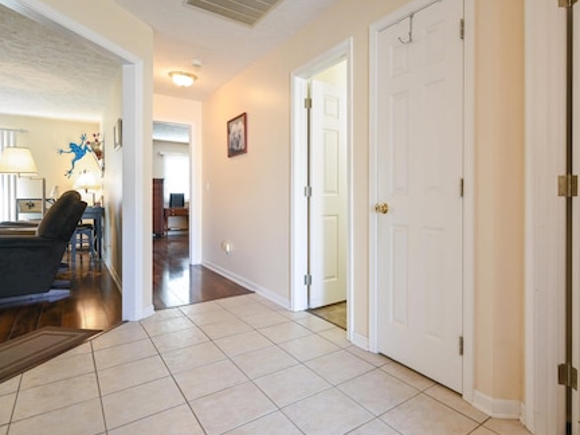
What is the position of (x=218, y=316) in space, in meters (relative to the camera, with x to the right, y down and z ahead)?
(-0.55, 0.81, 2.88)

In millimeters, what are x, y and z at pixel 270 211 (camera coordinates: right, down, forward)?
(-150, -65, 3220)

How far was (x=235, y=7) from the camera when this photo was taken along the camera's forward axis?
97.7 inches

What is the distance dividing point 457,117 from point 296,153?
1.52m

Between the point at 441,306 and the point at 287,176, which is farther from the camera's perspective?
the point at 287,176

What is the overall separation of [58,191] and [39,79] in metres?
2.80

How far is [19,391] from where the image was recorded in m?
1.92

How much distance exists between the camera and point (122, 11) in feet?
8.72

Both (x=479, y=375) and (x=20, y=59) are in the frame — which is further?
(x=20, y=59)

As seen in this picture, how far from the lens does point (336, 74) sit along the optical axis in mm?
3004

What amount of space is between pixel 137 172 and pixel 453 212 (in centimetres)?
242

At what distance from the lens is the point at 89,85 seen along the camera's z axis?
4647 mm

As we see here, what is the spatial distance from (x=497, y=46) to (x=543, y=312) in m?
1.16

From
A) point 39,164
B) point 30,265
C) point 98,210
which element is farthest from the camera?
point 39,164

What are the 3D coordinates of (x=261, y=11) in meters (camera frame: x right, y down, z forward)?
(-0.20, -1.58, 2.51)

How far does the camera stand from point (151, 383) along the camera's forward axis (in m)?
1.90

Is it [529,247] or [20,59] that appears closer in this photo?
[529,247]

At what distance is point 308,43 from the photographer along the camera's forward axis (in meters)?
2.64

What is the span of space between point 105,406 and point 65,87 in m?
4.53

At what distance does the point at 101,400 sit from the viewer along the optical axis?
1.77 m

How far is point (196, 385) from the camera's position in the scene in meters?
1.83

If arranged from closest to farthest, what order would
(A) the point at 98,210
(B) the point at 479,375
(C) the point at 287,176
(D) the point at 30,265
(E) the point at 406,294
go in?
(B) the point at 479,375, (E) the point at 406,294, (C) the point at 287,176, (D) the point at 30,265, (A) the point at 98,210

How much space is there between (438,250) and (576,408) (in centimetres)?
82
